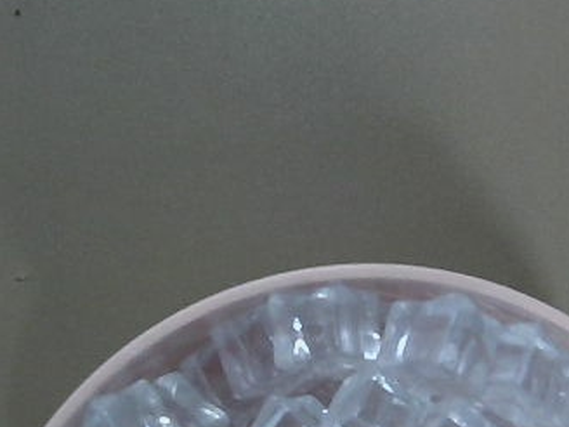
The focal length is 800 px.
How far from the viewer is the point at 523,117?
297mm

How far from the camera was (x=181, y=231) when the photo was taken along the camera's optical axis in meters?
0.297

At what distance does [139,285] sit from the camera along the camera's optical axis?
0.971 feet

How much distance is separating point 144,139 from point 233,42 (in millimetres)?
48

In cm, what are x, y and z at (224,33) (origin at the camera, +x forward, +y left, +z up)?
(29.9, 2.2, 6.6)

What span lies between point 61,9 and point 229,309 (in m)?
0.153

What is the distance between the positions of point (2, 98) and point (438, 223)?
166 mm

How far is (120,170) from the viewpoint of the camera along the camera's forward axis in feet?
0.976

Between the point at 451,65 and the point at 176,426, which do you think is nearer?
the point at 176,426

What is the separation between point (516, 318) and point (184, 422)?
9.2 centimetres

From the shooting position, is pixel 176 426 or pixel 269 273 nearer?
pixel 176 426

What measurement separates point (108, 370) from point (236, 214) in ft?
0.353

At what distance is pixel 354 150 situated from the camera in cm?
29.7

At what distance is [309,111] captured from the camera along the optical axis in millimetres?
298

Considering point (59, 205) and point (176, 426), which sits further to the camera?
point (59, 205)

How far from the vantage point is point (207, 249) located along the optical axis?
29.6cm

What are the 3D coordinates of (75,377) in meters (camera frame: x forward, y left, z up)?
(0.295, 0.077, -0.061)

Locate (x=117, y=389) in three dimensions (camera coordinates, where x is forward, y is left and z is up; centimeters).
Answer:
(20.5, 4.3, -4.5)

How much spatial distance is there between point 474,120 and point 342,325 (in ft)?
0.392

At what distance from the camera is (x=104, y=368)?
0.657 ft

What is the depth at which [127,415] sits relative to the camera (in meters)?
0.207
